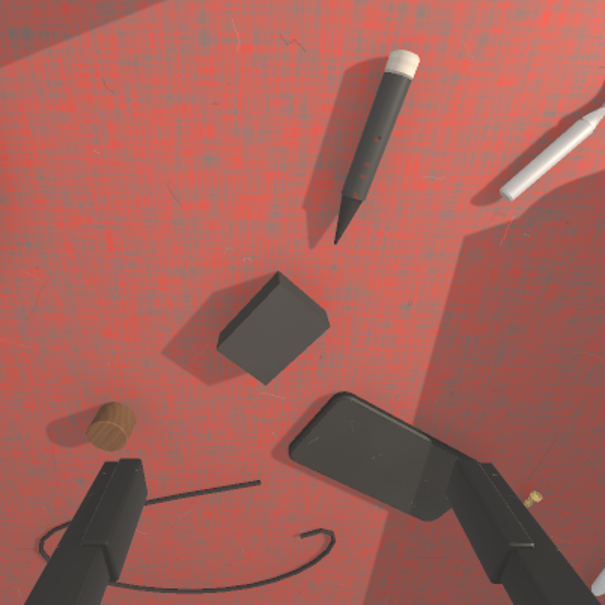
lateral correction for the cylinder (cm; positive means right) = -11
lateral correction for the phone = right
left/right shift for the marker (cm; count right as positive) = 4
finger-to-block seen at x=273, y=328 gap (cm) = 11
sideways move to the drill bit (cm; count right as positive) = 14
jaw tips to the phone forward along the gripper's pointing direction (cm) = 13
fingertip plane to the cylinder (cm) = 12
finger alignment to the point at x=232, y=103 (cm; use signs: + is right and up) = [-3, 11]
